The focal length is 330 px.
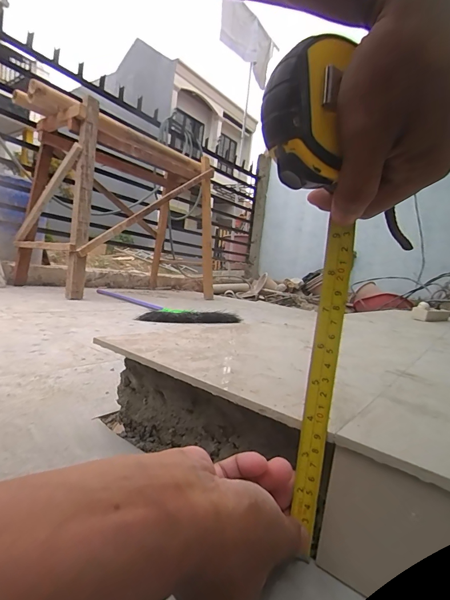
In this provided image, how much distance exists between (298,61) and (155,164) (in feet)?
6.197

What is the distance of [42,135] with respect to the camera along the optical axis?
5.457ft

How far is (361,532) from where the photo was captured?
0.710 ft

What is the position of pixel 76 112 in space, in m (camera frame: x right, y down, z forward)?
(-0.664, -0.834, 1.472)

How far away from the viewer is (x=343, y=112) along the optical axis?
0.177 metres

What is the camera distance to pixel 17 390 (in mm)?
465

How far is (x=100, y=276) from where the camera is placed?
2176 millimetres

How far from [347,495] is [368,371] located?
0.695 feet

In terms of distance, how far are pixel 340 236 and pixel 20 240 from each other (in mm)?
1837

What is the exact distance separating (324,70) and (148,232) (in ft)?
7.131

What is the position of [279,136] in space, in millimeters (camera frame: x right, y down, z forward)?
(32, -94, 191)

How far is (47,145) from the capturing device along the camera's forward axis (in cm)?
164.9

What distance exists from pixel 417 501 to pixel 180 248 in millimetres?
2404

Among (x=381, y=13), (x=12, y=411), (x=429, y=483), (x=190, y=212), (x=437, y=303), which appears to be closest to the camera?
(x=381, y=13)

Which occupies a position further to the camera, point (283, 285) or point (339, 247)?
point (283, 285)

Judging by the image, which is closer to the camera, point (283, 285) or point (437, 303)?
point (437, 303)

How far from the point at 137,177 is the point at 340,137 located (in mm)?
2230

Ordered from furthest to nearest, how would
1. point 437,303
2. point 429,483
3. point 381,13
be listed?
point 437,303, point 429,483, point 381,13

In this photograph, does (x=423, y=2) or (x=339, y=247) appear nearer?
(x=423, y=2)

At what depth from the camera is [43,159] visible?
1.657m

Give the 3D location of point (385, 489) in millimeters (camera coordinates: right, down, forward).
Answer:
(101, 119, 207)

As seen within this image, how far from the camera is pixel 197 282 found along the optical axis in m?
2.785

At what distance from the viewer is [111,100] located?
2.051 metres
